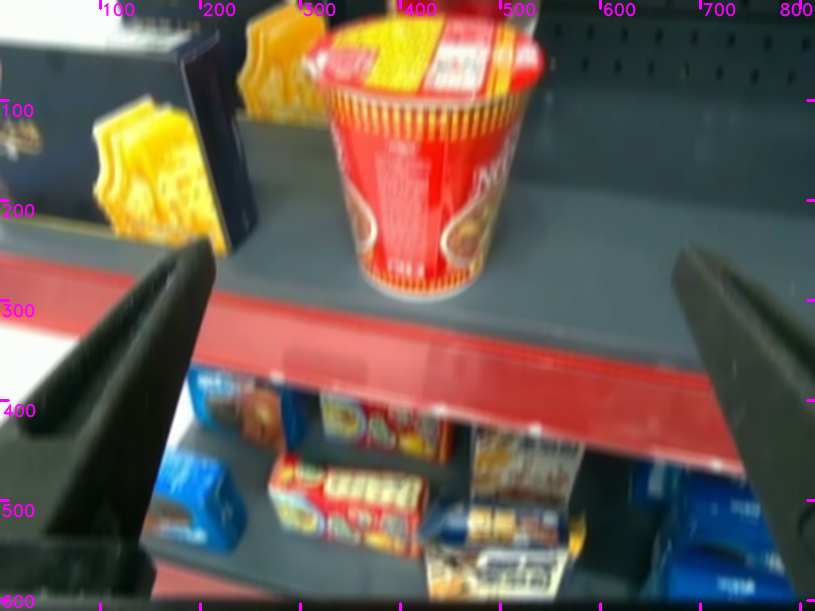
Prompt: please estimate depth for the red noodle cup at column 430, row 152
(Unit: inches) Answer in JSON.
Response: {"value_in": 8.8}

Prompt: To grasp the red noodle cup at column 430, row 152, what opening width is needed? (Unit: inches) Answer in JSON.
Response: {"value_in": 3.0}

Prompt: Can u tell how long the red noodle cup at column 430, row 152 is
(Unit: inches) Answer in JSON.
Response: {"value_in": 4.6}

